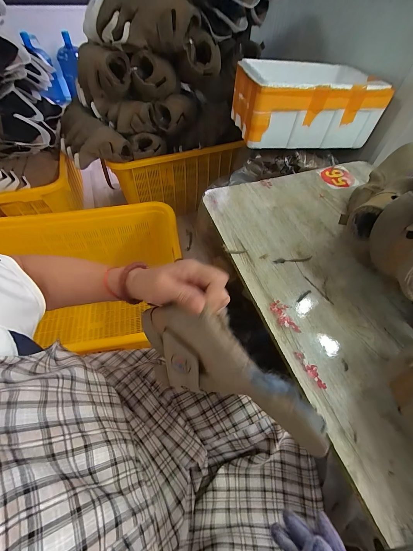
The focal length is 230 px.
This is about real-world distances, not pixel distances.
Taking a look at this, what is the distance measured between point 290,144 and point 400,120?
33.4 centimetres

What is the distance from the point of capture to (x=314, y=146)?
2.548 feet

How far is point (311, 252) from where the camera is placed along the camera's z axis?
21.55 inches

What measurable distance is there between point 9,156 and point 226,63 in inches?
39.50

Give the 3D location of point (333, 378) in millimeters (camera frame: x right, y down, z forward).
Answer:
(213, 172, 390)

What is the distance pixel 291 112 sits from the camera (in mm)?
669

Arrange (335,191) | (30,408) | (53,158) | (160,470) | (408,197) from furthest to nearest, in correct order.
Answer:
1. (53,158)
2. (335,191)
3. (408,197)
4. (160,470)
5. (30,408)

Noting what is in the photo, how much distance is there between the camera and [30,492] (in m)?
0.140

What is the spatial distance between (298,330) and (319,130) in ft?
2.161

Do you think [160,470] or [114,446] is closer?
[114,446]

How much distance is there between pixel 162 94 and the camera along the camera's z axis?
0.876 meters

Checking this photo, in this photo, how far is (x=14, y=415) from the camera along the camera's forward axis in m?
0.166

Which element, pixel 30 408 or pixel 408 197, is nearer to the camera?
pixel 30 408

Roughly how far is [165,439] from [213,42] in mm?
1134

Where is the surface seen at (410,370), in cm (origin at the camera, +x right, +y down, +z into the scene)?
(28.6, 13.3, 32.8)

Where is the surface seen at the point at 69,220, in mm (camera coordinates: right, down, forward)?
(-491, -196, 836)

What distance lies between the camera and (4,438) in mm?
152

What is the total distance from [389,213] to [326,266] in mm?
151

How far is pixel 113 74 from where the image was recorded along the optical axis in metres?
0.842

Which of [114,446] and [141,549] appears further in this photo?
[114,446]

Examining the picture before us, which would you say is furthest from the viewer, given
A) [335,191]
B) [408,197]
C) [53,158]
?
[53,158]

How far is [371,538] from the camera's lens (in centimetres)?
58.1

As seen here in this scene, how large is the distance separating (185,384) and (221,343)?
0.089 meters
